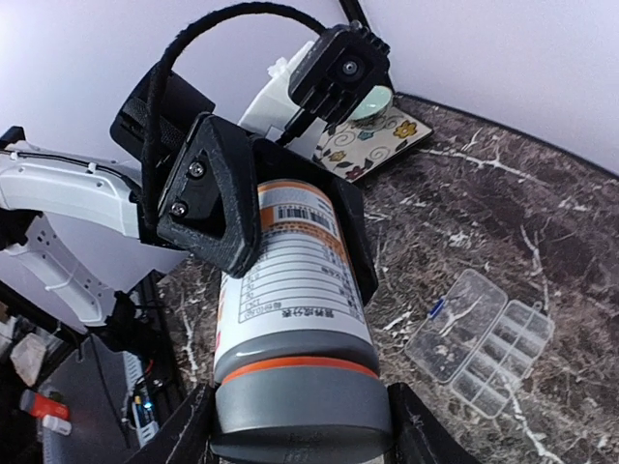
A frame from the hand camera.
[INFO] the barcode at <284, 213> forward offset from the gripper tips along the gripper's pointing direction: 5.2 cm
